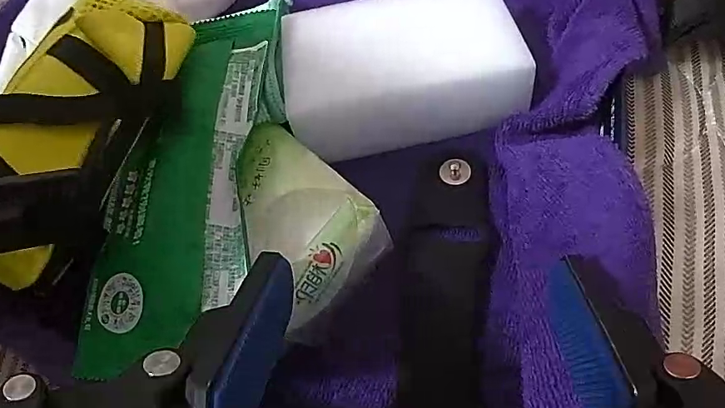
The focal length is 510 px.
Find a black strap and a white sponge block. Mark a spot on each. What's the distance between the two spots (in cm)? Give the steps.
Black strap: pixel (440, 282), depth ≈ 14.4 cm
White sponge block: pixel (402, 66), depth ≈ 16.0 cm
Difference across the image ≈ 6.5 cm
Depth difference = 16.0 - 14.4 = 1.6 cm
Total distance = sqrt(difference across the image^2 + depth difference^2) = sqrt(6.5^2 + 1.6^2) = 6.7 cm
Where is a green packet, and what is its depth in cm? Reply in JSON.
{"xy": [161, 216], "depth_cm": 12.6}
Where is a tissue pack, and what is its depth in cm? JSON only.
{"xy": [310, 224], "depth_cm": 13.1}
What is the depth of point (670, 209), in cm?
16.1
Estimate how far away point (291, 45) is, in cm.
16.9
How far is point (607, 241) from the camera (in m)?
0.118
